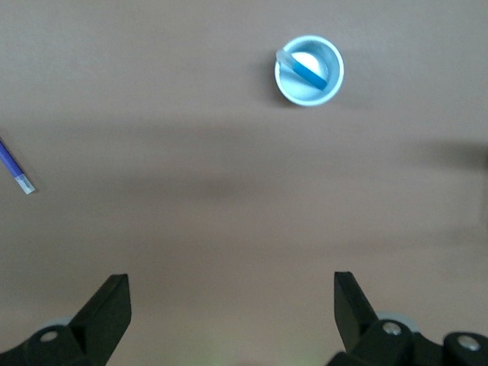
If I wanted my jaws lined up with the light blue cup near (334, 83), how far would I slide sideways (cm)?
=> I'd say 12.2 centimeters right.
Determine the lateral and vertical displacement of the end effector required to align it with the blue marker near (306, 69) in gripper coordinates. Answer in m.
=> Move 0.089 meters right and 0.139 meters up.
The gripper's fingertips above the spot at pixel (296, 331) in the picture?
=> Yes.
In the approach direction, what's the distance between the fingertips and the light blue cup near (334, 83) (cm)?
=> Close to 32.6 centimeters.
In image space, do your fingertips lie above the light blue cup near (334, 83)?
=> No.
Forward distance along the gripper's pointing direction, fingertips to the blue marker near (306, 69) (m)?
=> It's 0.358 meters.
